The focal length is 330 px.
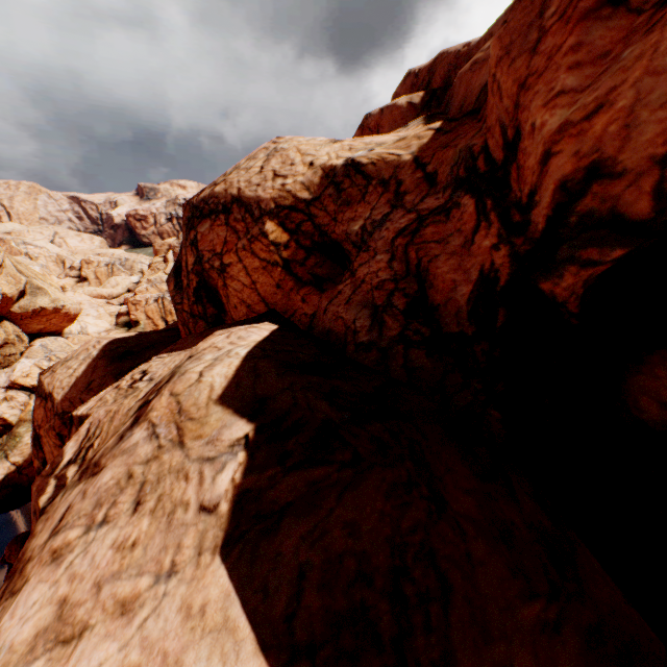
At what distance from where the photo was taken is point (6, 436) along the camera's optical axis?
31609 mm

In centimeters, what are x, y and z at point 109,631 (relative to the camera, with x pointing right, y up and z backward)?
(-282, -376, -421)

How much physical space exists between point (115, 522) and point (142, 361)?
14866 millimetres

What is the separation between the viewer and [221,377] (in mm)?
7355

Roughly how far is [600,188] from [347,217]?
21.4 ft

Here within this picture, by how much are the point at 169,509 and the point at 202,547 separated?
1.03 m

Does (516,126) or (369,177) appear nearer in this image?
(516,126)

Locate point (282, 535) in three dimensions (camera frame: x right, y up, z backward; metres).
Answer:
(-0.69, -2.77, -4.58)

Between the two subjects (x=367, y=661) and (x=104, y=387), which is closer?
(x=367, y=661)

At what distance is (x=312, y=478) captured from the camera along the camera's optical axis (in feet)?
16.6

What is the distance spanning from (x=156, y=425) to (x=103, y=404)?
4.25m

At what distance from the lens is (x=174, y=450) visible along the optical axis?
6234 millimetres

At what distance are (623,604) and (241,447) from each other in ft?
17.4

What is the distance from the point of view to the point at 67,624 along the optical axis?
4449 mm

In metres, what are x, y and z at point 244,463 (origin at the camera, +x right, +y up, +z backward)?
(-1.47, -2.14, -5.50)

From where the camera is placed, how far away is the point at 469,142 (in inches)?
305

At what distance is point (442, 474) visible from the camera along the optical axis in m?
5.04

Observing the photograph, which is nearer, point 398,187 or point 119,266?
point 398,187

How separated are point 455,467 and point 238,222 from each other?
1033cm

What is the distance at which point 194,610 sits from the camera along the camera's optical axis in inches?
161

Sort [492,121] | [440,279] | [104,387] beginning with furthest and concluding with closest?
[104,387] > [440,279] > [492,121]

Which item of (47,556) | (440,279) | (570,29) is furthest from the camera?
(440,279)

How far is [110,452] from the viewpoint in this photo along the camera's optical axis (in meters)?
7.00
